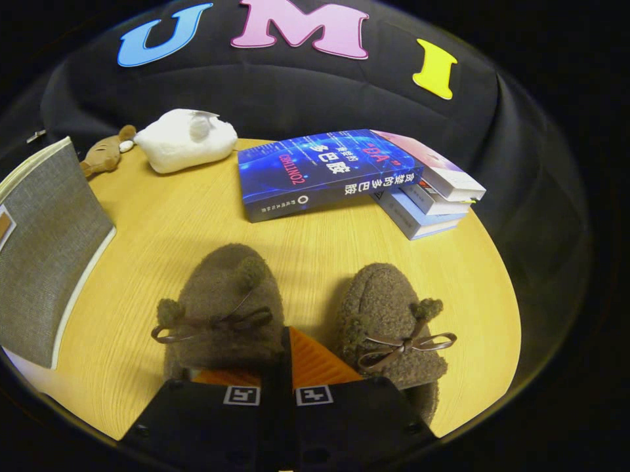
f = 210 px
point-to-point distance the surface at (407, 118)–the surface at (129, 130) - 0.802m
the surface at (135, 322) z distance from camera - 0.138m
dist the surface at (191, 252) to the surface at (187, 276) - 0.036m
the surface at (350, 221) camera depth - 0.303m
